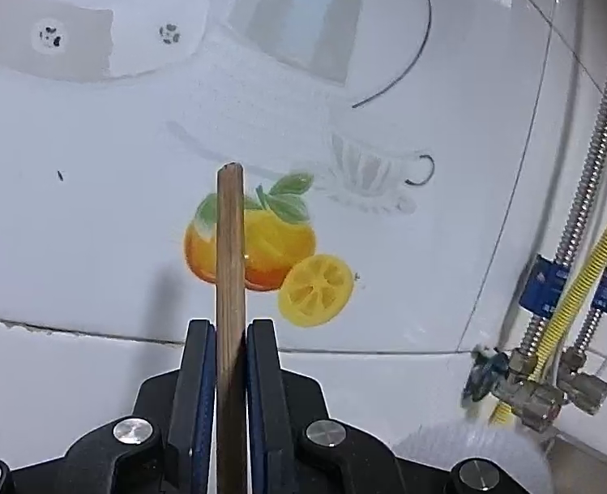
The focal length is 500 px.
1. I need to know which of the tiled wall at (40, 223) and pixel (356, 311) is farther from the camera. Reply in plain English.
Comparing pixel (356, 311) and the tiled wall at (40, 223), the more distant object is pixel (356, 311).
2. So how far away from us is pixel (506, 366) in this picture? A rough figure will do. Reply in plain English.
Pixel (506, 366) sits 37 cm from the camera.
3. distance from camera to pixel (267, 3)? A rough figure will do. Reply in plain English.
Pixel (267, 3) appears at a camera distance of 18 cm.
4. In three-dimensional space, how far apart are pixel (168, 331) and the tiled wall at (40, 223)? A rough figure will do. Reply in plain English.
In the real scene, pixel (168, 331) and the tiled wall at (40, 223) are separated by 7 cm, point to point.
